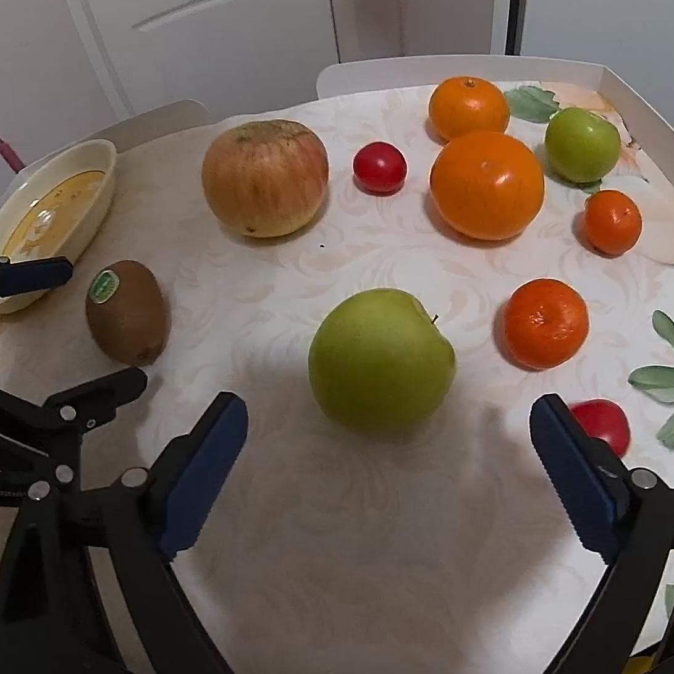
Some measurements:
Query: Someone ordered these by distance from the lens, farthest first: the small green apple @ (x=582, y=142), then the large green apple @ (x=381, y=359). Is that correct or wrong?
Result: Correct
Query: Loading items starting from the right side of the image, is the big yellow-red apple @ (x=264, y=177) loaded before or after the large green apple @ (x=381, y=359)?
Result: After
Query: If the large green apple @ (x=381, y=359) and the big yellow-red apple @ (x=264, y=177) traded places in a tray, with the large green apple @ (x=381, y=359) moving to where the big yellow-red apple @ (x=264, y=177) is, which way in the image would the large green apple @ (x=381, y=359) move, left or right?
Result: Left
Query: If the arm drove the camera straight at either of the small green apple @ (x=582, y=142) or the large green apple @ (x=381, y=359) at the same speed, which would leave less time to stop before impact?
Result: The large green apple
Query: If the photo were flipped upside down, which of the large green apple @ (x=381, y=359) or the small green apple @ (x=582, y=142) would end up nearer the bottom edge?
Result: The small green apple
